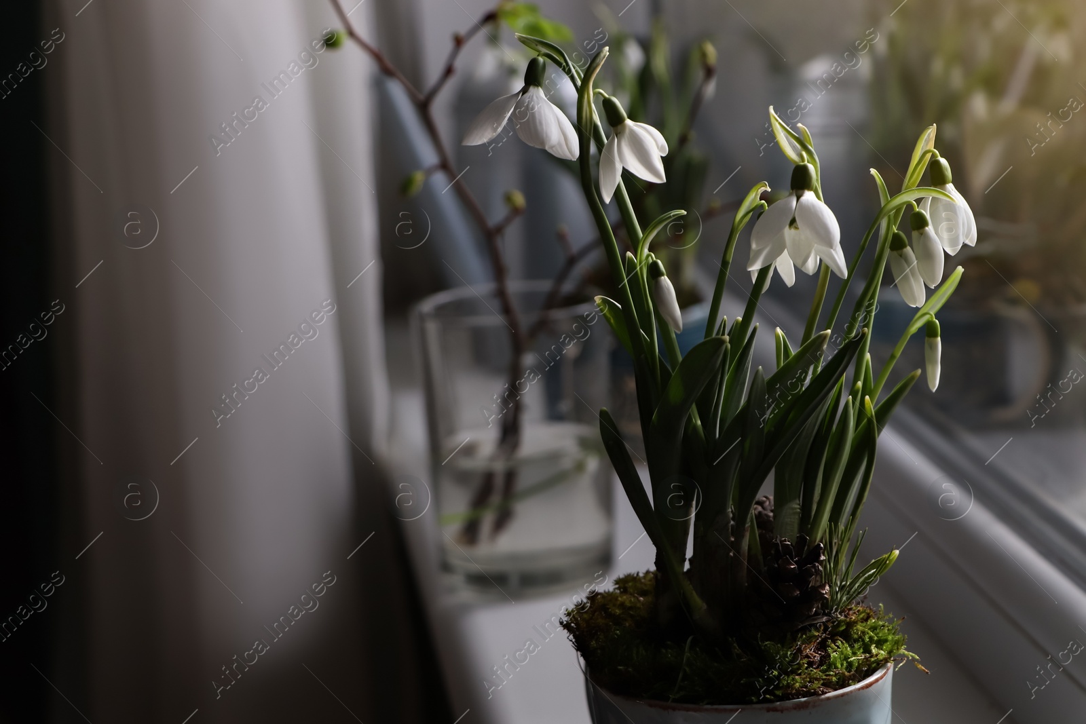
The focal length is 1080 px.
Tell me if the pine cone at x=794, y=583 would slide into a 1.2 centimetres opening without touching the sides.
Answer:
Nope.
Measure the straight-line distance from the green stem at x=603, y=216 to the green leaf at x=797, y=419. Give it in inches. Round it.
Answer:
About 4 inches.
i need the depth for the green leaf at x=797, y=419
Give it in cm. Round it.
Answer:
About 35 centimetres.
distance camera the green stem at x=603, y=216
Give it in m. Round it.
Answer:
About 0.35 metres.
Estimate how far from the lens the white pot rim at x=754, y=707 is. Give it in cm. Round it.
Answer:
About 35 centimetres.
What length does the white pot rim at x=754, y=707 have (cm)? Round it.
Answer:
About 9 centimetres.
